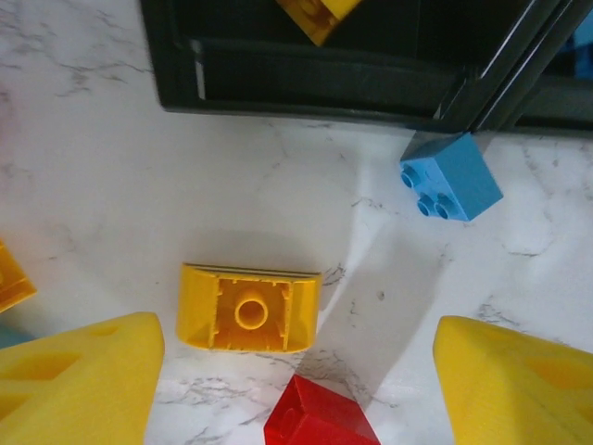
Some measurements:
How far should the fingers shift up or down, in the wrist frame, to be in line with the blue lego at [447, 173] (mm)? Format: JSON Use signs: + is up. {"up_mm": 18}
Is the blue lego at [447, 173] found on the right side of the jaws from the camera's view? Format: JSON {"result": true}
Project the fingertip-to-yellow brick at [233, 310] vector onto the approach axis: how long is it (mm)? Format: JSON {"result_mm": 44}
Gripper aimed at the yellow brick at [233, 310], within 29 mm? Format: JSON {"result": false}
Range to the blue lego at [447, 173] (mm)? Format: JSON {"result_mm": 145}
